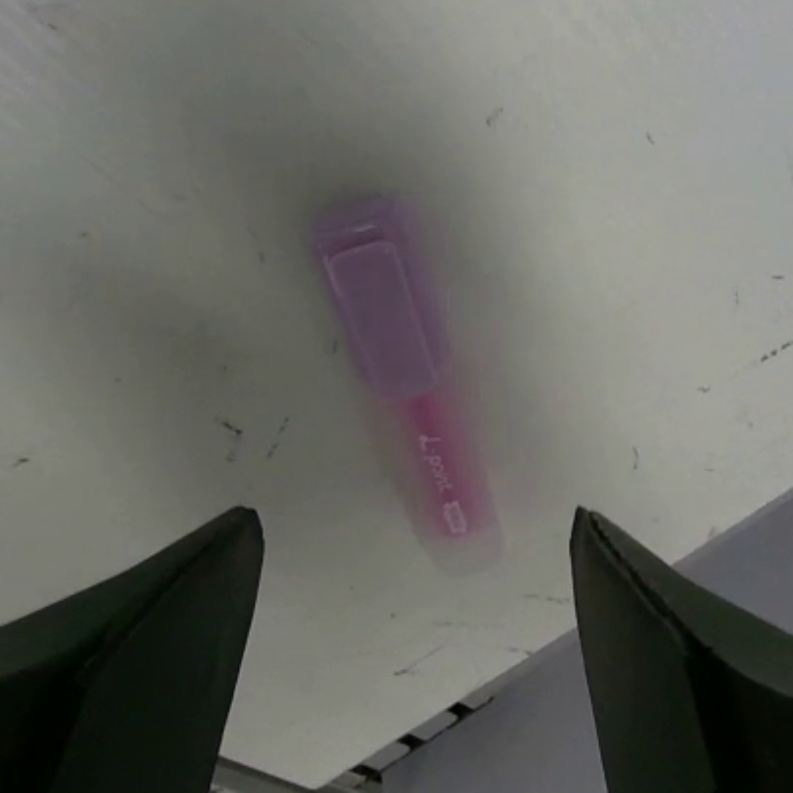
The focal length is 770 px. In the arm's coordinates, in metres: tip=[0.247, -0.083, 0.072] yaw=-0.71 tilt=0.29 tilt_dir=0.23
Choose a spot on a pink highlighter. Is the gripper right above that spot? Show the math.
Pink highlighter: at (407, 405)
Where the gripper would land: (385, 373)
Error right in the image: about 0.006 m
Error up in the image: about -0.011 m
Image right, in the arm's axes = (cos(yaw), sin(yaw)) = (cos(-0.71), sin(-0.71)) = (0.758, -0.652)
Image up, in the arm's axes = (-sin(yaw), cos(yaw)) = (0.652, 0.758)
Move = error right * image right + error up * image up = 0.006 * (0.758, -0.652) + (-0.011) * (0.652, 0.758) = (-0.003, -0.012) m
Target = tip + move = (0.247, -0.083) + (-0.003, -0.012) = (0.244, -0.095) m
Distance to move = sqrt((-0.003)^2 + (-0.012)^2) = 0.012 m
Lined up (within 0.02 m)? 0.012 < 0.02, so yes
